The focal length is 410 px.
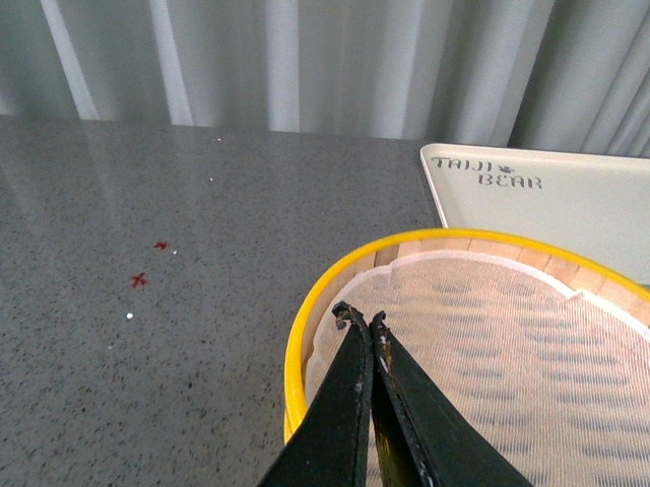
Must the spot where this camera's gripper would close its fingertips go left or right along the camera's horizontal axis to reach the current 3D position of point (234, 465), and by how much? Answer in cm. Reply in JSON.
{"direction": "left", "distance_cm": 5.4}

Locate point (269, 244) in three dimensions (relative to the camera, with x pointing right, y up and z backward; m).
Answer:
(-0.049, 0.005, -0.366)

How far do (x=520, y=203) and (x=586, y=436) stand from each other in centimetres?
31.6

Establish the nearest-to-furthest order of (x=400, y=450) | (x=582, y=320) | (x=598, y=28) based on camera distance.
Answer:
(x=400, y=450), (x=582, y=320), (x=598, y=28)

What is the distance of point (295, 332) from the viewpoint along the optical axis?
0.192m

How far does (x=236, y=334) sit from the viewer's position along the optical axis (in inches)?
10.82

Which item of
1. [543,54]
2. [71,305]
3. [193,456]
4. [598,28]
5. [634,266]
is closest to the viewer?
[193,456]

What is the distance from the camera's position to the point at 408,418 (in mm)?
67

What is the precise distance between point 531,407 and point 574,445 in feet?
0.077

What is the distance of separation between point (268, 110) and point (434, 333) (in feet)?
1.457

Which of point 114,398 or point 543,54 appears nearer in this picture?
point 114,398

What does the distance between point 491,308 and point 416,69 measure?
0.373 meters

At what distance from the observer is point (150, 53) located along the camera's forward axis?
53.9 cm

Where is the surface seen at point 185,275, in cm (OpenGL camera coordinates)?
(-11.1, -2.1, -32.4)

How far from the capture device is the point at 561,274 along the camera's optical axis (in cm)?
26.0

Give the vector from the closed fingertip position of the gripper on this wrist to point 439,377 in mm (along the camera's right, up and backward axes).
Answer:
(53, -48, -117)

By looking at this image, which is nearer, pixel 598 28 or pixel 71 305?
pixel 71 305

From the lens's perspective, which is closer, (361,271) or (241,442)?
(241,442)

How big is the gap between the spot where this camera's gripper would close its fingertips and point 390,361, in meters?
0.020

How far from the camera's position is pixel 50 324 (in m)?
0.275

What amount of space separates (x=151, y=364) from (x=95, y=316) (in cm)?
6.7

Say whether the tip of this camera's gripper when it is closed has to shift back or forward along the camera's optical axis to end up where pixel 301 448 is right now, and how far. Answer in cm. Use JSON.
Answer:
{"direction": "back", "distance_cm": 4.1}

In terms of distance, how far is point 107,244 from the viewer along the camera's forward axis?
35.5 cm

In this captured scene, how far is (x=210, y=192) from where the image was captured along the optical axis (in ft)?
1.468

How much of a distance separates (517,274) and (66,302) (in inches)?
12.64

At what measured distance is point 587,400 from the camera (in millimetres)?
211

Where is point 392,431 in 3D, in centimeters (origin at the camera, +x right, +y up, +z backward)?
(1.3, -3.4, -7.5)
